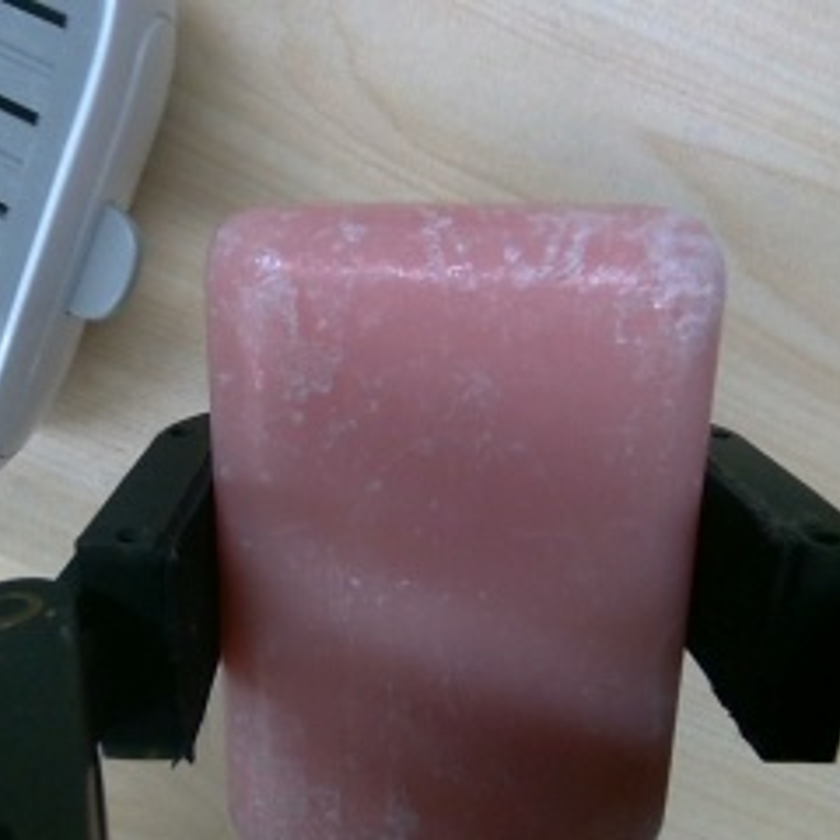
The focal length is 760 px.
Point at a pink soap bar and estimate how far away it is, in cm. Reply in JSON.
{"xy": [463, 351], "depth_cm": 7.1}
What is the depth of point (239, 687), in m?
0.085
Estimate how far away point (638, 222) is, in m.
0.071
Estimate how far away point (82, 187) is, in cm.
11.9
